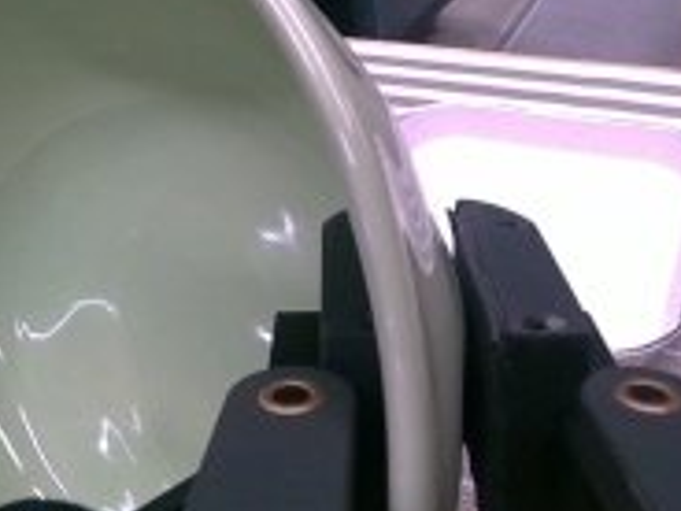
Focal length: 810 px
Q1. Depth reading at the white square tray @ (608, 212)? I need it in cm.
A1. 34.8 cm.

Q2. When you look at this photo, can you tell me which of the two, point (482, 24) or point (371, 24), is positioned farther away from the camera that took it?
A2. Point (482, 24).

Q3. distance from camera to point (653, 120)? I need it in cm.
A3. 40.3 cm.

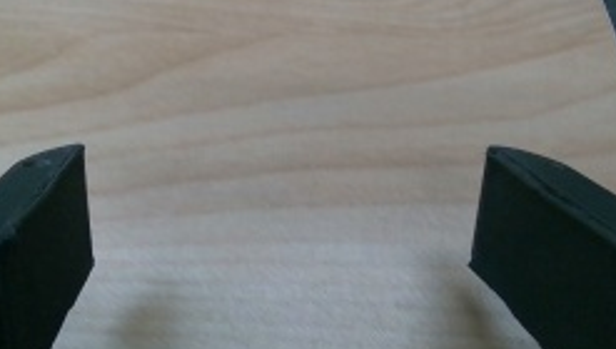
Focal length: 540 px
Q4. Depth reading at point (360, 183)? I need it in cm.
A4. 12.9 cm.

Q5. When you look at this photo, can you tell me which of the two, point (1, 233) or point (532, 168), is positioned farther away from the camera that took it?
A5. Point (532, 168).

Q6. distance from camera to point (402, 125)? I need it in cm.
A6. 13.7 cm.

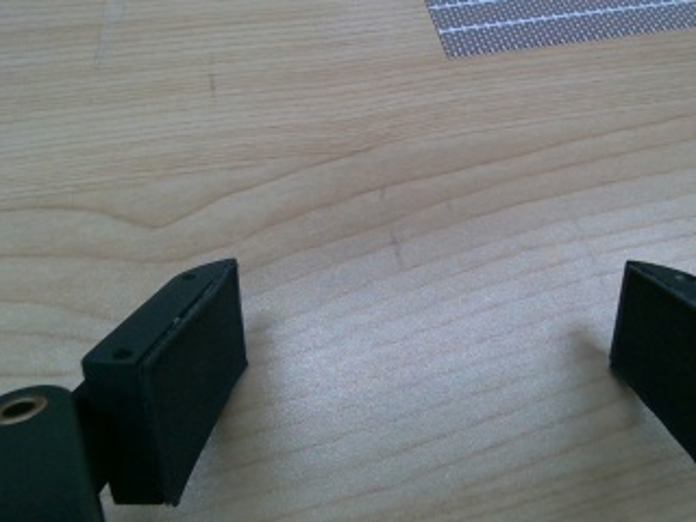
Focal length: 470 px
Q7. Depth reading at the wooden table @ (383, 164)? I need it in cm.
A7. 12.7 cm.

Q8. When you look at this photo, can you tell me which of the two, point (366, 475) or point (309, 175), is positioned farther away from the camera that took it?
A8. Point (309, 175).

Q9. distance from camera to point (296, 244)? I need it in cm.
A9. 11.7 cm.

